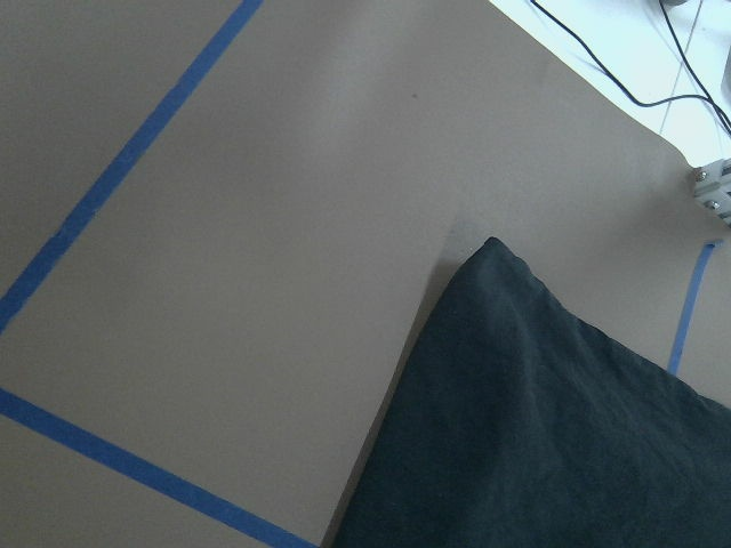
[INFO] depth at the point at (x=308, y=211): 13 inches
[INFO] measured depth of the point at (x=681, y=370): 16 inches
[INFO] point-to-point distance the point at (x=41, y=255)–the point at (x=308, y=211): 6 inches
